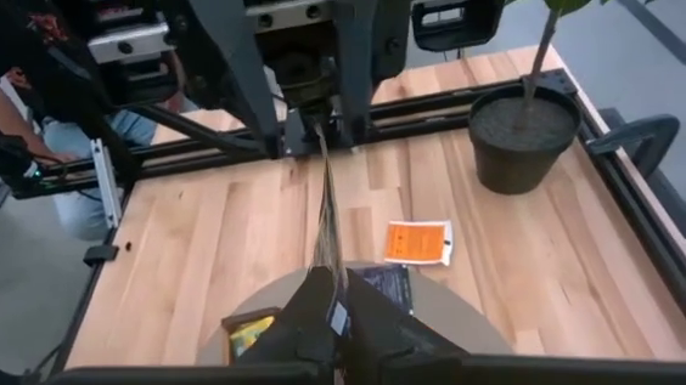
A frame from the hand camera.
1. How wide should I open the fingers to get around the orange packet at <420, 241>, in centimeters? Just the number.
8.1
